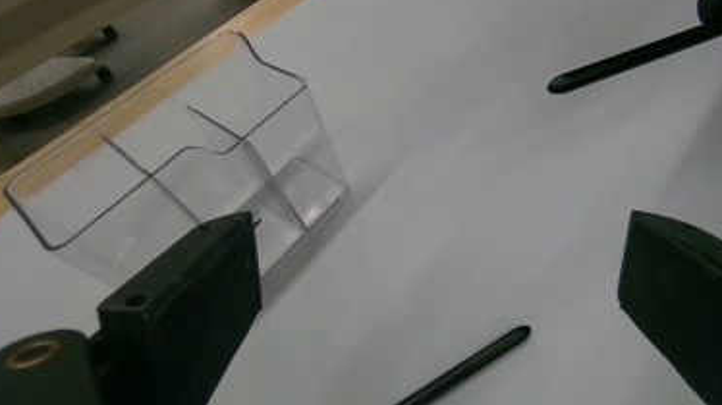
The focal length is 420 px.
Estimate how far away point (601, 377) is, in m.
0.185
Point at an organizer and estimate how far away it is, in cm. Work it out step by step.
Position in the image: (255, 155)
Opposite edges: (79, 267), (313, 103)
Apparent size = √((313 − 79)² + (267 − 103)²) = 286 px
Actual size ≈ 12.4 cm
Distance = focal length × actual size ÷ apparent size = 420 × 12.4 ÷ 286 = 18.2 cm
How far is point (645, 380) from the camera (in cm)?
18.0
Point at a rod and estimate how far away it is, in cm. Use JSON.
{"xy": [431, 392], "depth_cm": 19.0}
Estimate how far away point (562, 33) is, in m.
0.333
